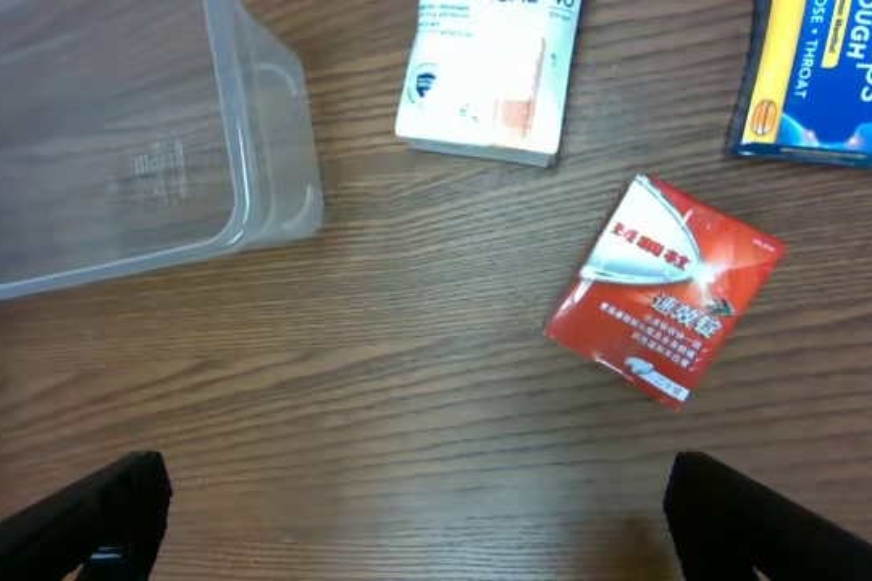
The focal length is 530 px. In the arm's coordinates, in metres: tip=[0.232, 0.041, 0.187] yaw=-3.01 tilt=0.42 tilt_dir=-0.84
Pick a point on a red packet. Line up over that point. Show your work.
Red packet: pixel (679, 267)
Spot straight below the gripper: (501, 324)
Gap right in the image ≈ 0.081 m
Gap up in the image ≈ 0.034 m
Image right, in the arm's axes = (cos(yaw), sin(yaw)) = (cos(-3.01), sin(-3.01)) = (-0.991, -0.131)
Image up, in the arm's axes = (-sin(yaw), cos(yaw)) = (0.131, -0.991)
Move = gap right · image right + gap up · image up = 0.081 · (-0.991, -0.131) + 0.034 · (0.131, -0.991) = (-0.076, -0.044) m
Goal = tip + move = (0.232, 0.041) + (-0.076, -0.044) = (0.156, -0.003) m
Length of the move = √((-0.076)² + (-0.044)²) = 0.088 m
Already lined up (within 0.02 m)? 0.088 ≥ 0.02, so no
